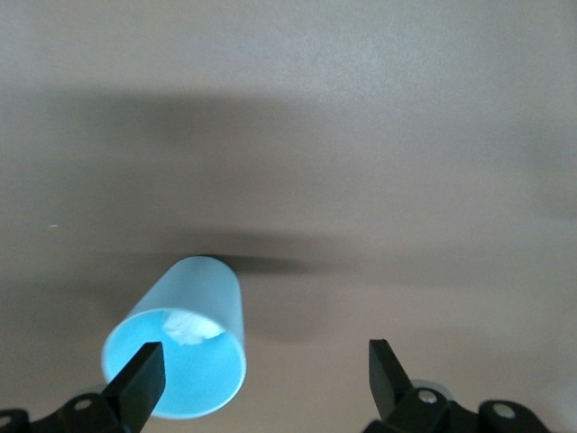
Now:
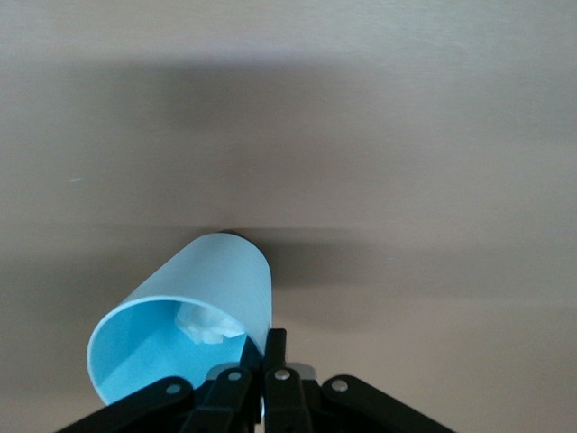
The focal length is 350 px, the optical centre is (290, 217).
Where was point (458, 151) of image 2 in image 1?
[354, 209]
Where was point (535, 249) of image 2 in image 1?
[415, 281]
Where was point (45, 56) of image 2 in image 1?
[42, 131]
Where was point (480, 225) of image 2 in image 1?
[374, 263]
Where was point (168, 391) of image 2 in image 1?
on the gripper
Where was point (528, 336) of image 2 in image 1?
[418, 349]
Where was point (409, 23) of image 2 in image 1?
[315, 123]
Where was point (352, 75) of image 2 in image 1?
[276, 155]
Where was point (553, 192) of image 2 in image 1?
[423, 240]
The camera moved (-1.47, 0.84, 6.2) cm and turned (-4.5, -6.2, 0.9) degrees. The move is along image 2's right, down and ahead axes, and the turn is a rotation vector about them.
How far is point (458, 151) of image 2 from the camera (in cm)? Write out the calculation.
Same point in image 1: (354, 209)
Lens distortion: small
With the camera's turn undone = (354, 209) rotated by (4.5, 6.2, -0.9) degrees = (394, 179)
Shift in x = 394 - 458 = -64 px
Pixels from centre = 394 - 290 = 104 px
Depth = (focal length * move right - pixels from centre * move ahead) / shift = (350 * (-1.47) - 104 * 6.2) / (-64) = (-514.5 - 644.8) / (-64) = -1159.3 / (-64) = 18.1 cm
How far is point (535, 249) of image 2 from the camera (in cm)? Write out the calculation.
Same point in image 1: (415, 281)
Lens distortion: small
With the camera's turn undone = (415, 281) rotated by (4.5, 6.2, -0.9) degrees = (459, 253)
Shift in x = 459 - 535 = -76 px
Pixels from centre = 459 - 290 = 169 px
Depth = (focal length * move right - pixels from centre * move ahead) / shift = (350 * (-1.47) - 169 * 6.2) / (-76) = (-514.5 - 1047.8) / (-76) = -1562.3 / (-76) = 20.6 cm
